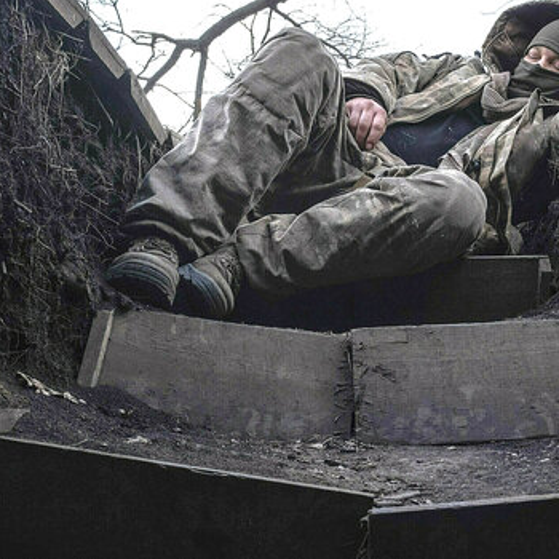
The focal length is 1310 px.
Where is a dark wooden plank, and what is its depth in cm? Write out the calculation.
Pixel: (412, 297)
Edges: (233, 317), (547, 281)
Span in the image = sqrt((547 - 233)^2 + (317 - 281)^2) = 316 px
True span: about 56.7 cm
Distance from the camera = focal length * true span / span in the image = 1310 * 56.7 / 316 = 235.1 cm
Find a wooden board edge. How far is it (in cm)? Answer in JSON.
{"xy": [558, 495], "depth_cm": 151.4}
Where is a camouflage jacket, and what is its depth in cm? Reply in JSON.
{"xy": [502, 112], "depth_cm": 284.0}
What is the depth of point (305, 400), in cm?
193.4
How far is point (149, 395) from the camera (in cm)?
184.8
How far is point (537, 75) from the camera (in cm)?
300.0
